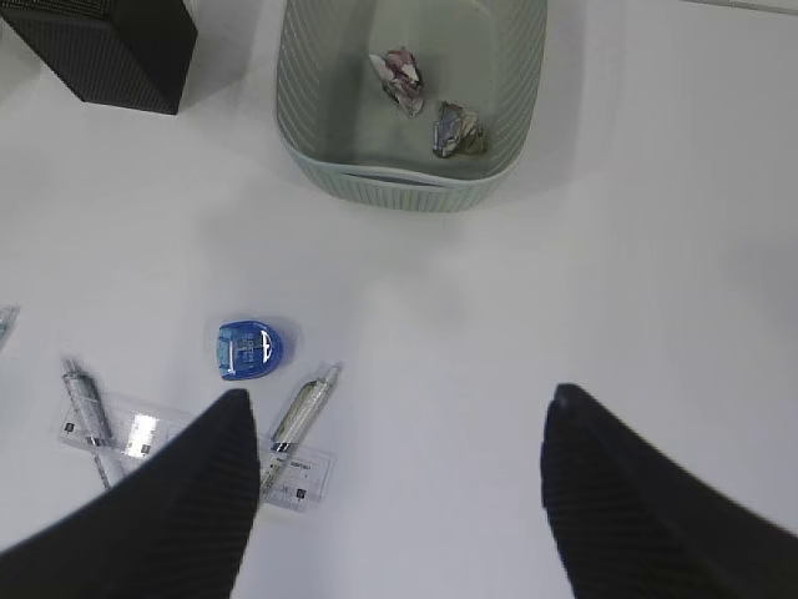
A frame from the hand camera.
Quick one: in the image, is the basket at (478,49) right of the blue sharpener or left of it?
right
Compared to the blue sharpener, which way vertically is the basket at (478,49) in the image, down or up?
up
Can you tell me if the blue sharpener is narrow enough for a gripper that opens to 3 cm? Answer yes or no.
no
